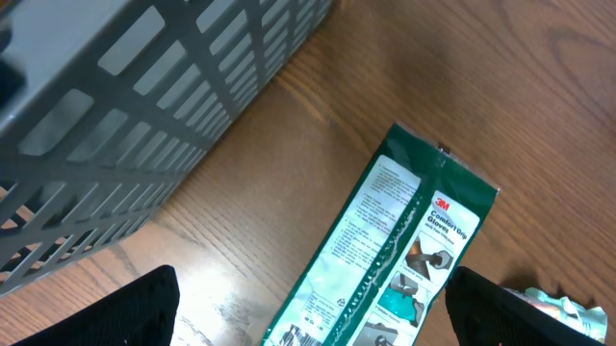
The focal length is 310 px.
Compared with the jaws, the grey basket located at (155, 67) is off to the left.
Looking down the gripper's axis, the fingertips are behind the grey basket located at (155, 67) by 2.2 inches.
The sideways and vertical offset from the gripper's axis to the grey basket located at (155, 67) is 2.3 inches left and 2.2 inches up.
